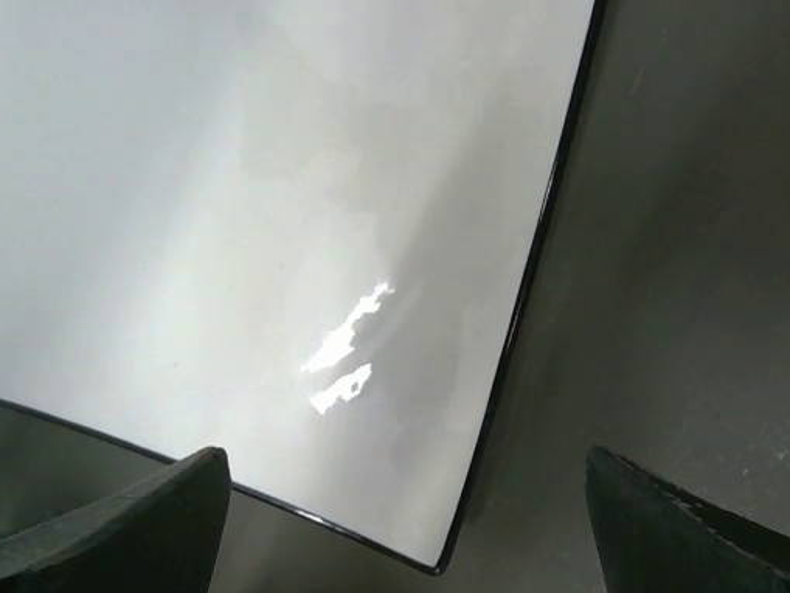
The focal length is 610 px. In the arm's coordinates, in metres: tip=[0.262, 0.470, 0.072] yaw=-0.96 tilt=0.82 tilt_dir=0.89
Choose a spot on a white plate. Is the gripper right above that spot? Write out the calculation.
White plate: pixel (244, 221)
Spot straight below the gripper: (447, 431)
Offset right in the picture ≈ -0.068 m
Offset up in the picture ≈ 0.066 m
Picture right, in the arm's axes = (cos(yaw), sin(yaw)) = (cos(-0.96), sin(-0.96)) = (0.574, -0.819)
Picture up, in the arm's axes = (-sin(yaw), cos(yaw)) = (0.819, 0.574)
Move = offset right × picture right + offset up × picture up = -0.068 × (0.574, -0.819) + 0.066 × (0.819, 0.574) = (0.015, 0.094) m
New position = tip + move = (0.262, 0.470) + (0.015, 0.094) = (0.277, 0.564) m
Distance to move = √(0.015² + 0.094²) = 0.095 m
Lined up (within 0.02 m)? 0.095 ≥ 0.02, so no
